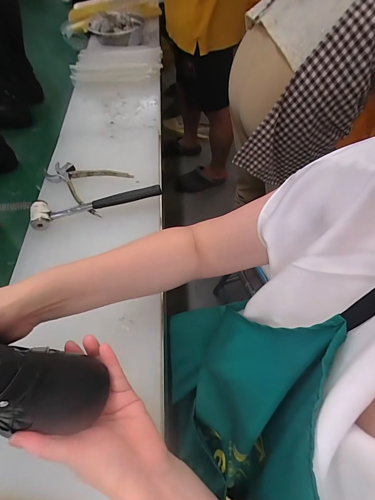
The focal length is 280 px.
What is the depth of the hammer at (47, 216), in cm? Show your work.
Edges: (30, 213), (160, 195)
Real span across the view ~ 24.7 cm
Span in pixels = sqrt((160 - 30)**2 + (213 - 195)**2) = 131 px
Depth = focal length * real span / span in pixels = 280 * 24.7 / 131 = 52.8 cm
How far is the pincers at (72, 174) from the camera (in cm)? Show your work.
Edges: (55, 165), (132, 178)
Real span across the view ~ 16.2 cm
Span in pixels = sqrt((132 - 55)**2 + (178 - 165)**2) = 78 px
Depth = focal length * real span / span in pixels = 280 * 16.2 / 78 = 58.2 cm
